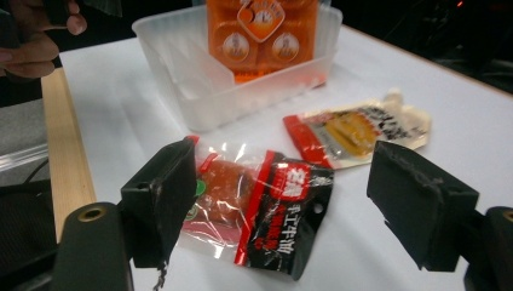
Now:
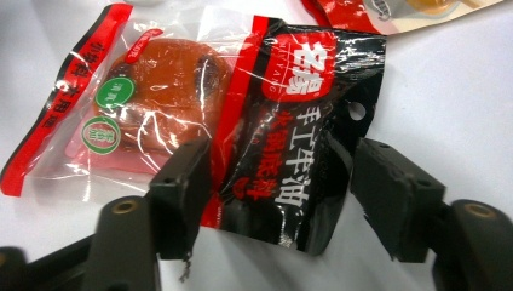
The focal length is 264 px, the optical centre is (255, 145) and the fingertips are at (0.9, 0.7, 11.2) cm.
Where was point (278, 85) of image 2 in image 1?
[279, 190]
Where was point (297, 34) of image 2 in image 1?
[289, 163]
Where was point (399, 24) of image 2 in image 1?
[342, 163]
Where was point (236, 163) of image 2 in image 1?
[255, 231]
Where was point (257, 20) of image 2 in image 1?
[268, 153]
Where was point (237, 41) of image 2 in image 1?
[258, 164]
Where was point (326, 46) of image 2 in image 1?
[304, 171]
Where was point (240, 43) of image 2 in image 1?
[259, 165]
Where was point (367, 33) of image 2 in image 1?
[325, 166]
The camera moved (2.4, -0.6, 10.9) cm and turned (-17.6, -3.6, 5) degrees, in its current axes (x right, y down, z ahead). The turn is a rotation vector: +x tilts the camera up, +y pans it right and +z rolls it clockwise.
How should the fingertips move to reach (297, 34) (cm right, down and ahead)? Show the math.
In image 1: (289, 163)
Lens distortion: small
With the camera's turn undone = (289, 163) rotated by (17.6, 3.6, -5) degrees = (305, 77)
Parallax in y = 77 - 34 = 43 px
Pixels from centre = 77 - 145 = -68 px
Depth = (focal length * move down - pixels from centre * move ahead) / parallax = (264 * (-0.6) - (-68) * 10.9) / 43 = (-158.4 - (-741.2)) / 43 = 582.8 / 43 = 13.6 cm
Right of the camera = (x - centre x) * depth / focal length = (297 - 255) * 13.6 / 264 = 2.2 cm
Down from the camera = (y - centre y) * depth / focal length = (34 - 145) * 13.6 / 264 = -5.7 cm
From the fingertips = (right, down, depth) - fingertips = (2.2, -5.7, 13.6) - (0.9, 0.7, 11.2) = (1.3, -6.4, 2.4) cm
Would the fingertips close on that exact spot? no
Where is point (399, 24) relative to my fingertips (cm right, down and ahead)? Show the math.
In image 1: (342, 163)
Lens distortion: small
With the camera's turn undone = (342, 163) rotated by (17.6, 3.6, -5) degrees = (362, 71)
Parallax in y = 71 - 24 = 47 px
Pixels from centre = 71 - 145 = -74 px
Depth = (focal length * move down - pixels from centre * move ahead) / parallax = (264 * (-0.6) - (-74) * 10.9) / 47 = (-158.4 - (-806.6)) / 47 = 648.2 / 47 = 13.8 cm
Right of the camera = (x - centre x) * depth / focal length = (399 - 255) * 13.8 / 264 = 7.5 cm
Down from the camera = (y - centre y) * depth / focal length = (24 - 145) * 13.8 / 264 = -6.3 cm
From the fingertips = (right, down, depth) - fingertips = (7.5, -6.3, 13.8) - (0.9, 0.7, 11.2) = (6.6, -7.0, 2.6) cm
Would the fingertips close on that exact spot? no
